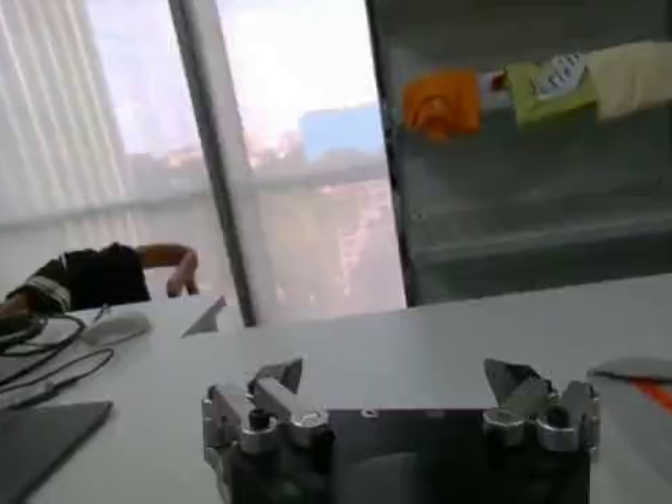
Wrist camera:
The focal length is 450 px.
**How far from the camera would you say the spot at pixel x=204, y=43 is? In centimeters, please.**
I'd say 173.6 cm.

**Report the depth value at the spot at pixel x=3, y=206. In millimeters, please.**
Somewhere near 2046 mm.

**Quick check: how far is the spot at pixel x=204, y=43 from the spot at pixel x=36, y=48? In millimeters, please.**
Looks like 694 mm.

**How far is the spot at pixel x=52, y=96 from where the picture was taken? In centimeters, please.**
Somewhere near 189.5 cm.

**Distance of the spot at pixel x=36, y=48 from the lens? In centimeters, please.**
About 185.7 cm.

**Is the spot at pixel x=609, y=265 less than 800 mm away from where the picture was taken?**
no

